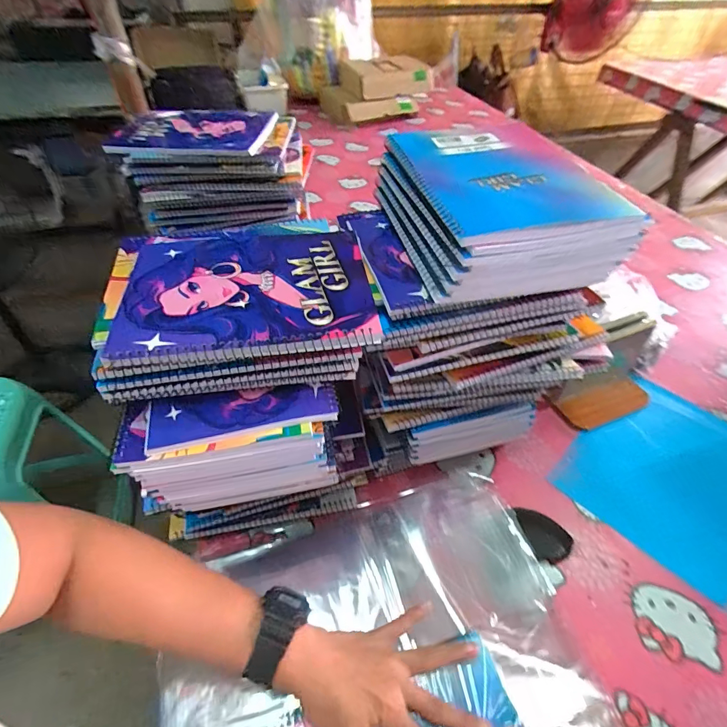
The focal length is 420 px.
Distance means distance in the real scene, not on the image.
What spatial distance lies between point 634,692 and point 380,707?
26.8 cm

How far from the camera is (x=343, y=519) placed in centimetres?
51.2

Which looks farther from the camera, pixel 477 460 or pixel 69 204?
pixel 69 204

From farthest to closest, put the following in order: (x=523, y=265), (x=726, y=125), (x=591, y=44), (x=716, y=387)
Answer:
1. (x=591, y=44)
2. (x=726, y=125)
3. (x=716, y=387)
4. (x=523, y=265)

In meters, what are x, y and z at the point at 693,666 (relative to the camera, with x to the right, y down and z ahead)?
(0.332, 0.305, 0.421)

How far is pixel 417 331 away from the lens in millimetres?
358

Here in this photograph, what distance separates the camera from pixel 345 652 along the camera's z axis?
0.345m

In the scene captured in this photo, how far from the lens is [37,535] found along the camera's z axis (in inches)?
11.44

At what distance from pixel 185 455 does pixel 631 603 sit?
489mm

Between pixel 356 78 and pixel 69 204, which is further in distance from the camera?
pixel 69 204

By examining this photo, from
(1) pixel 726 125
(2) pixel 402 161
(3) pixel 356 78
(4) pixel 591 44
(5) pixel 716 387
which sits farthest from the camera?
(4) pixel 591 44

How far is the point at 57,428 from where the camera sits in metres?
1.300

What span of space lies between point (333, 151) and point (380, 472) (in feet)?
3.588

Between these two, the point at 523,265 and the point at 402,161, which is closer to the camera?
the point at 523,265

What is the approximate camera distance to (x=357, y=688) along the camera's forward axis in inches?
12.89

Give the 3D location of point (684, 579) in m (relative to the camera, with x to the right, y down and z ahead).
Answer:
(0.366, 0.247, 0.477)

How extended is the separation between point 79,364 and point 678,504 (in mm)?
2007

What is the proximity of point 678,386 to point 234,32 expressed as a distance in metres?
2.126

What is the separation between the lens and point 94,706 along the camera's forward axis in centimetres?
48.7

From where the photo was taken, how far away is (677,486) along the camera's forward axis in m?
0.553

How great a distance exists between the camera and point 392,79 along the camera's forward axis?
4.595 feet

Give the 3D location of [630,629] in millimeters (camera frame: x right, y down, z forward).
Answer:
(283, 281, 443)

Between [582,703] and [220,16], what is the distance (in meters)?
2.319
